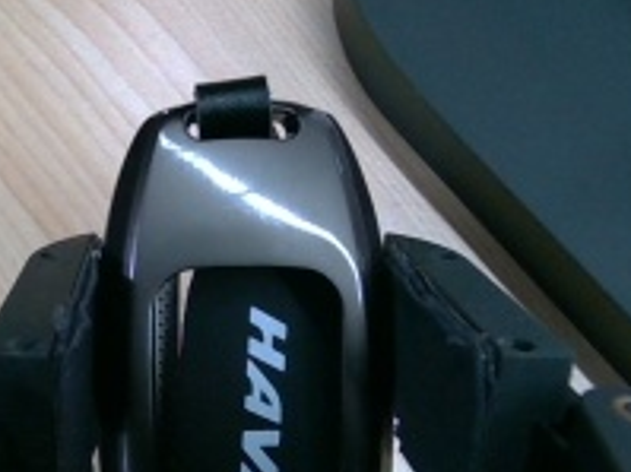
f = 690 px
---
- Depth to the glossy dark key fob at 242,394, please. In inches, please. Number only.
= 3.4
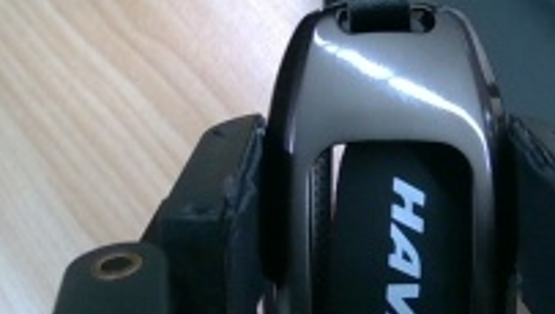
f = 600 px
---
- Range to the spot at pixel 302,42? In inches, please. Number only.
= 3.6
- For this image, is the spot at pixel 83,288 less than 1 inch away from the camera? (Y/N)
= N
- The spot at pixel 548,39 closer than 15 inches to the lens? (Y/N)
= Y
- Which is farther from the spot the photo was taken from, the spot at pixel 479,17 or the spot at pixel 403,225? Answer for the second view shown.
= spot at pixel 479,17
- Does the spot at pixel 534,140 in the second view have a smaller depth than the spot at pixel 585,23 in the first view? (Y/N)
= Y
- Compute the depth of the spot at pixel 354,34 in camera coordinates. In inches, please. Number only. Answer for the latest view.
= 3.6
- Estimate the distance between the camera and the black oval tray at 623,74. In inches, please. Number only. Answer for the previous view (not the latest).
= 9.5
